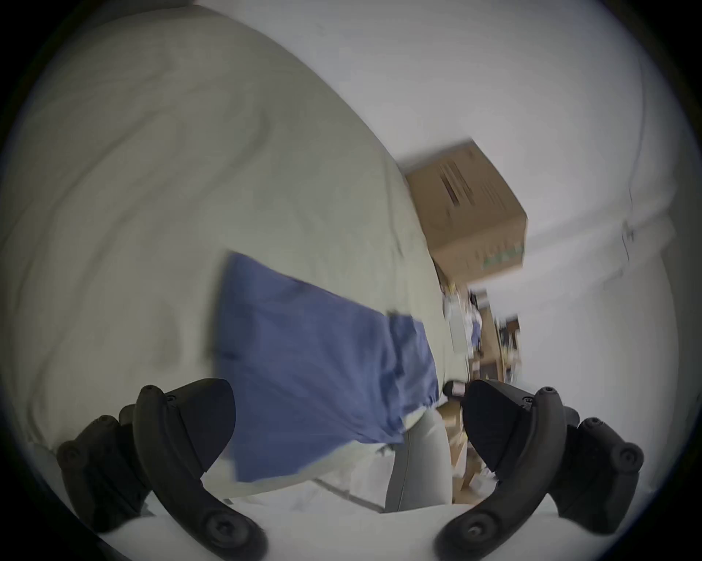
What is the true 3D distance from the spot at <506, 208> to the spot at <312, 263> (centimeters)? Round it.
roughly 92 centimeters

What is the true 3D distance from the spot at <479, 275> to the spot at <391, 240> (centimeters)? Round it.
roughly 90 centimeters

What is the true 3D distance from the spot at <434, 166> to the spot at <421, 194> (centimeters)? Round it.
roughly 23 centimeters

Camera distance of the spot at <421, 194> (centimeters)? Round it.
roughly 104 centimeters

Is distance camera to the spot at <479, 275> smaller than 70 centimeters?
no

